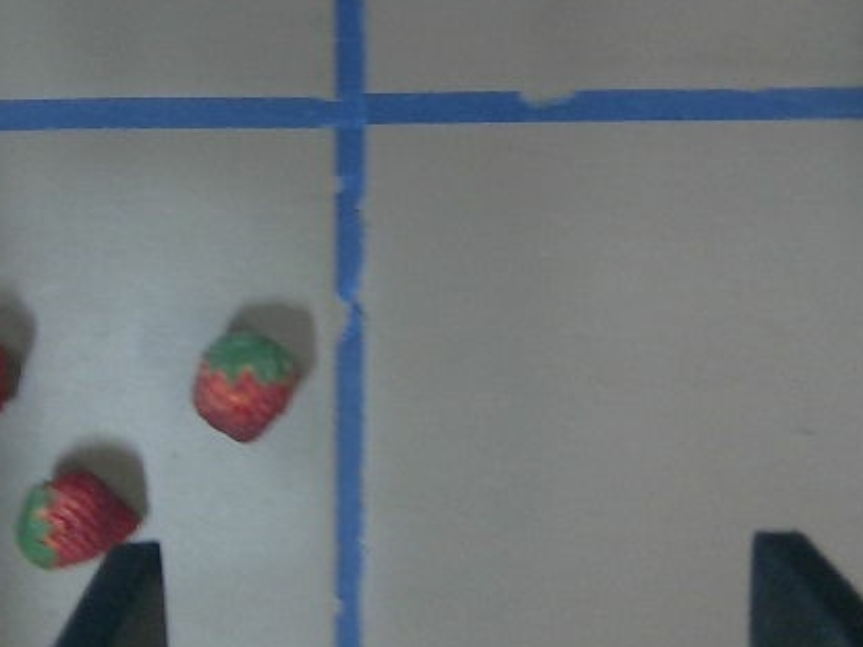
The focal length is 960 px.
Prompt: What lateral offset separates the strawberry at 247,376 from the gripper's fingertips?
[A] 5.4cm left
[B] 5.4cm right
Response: [A] 5.4cm left

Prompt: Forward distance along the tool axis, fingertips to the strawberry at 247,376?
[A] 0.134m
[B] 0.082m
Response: [A] 0.134m

